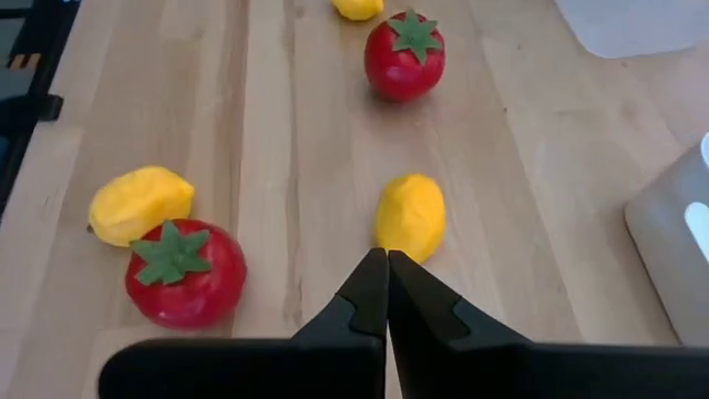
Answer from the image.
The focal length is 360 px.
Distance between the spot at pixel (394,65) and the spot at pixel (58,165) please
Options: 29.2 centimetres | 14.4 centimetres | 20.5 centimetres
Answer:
29.2 centimetres
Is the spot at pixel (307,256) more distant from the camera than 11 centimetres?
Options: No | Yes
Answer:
Yes
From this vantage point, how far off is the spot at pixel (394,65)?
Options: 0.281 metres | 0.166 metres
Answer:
0.281 metres
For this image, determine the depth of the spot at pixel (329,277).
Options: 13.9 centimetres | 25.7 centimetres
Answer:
25.7 centimetres
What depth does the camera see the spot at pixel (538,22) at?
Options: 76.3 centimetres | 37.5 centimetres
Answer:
37.5 centimetres
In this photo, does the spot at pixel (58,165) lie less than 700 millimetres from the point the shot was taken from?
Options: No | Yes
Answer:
Yes
